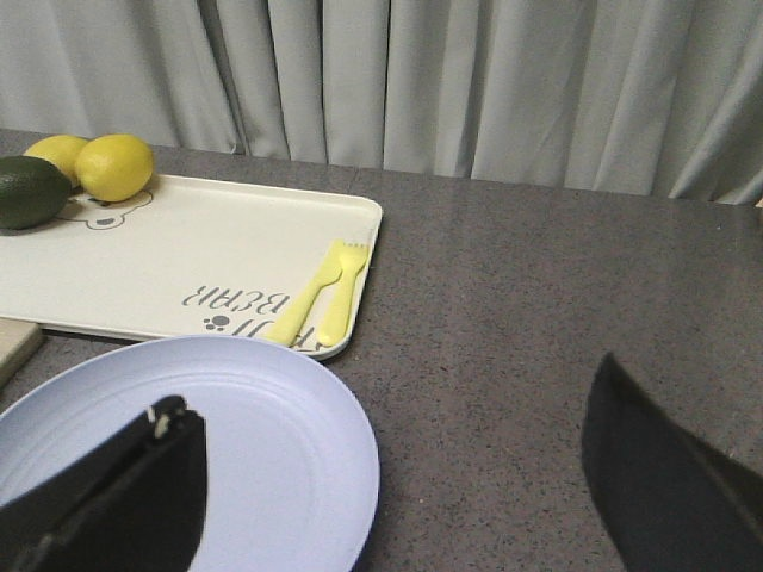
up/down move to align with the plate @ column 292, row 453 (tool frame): down by 0.160 m
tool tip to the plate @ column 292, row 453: 0.264 m
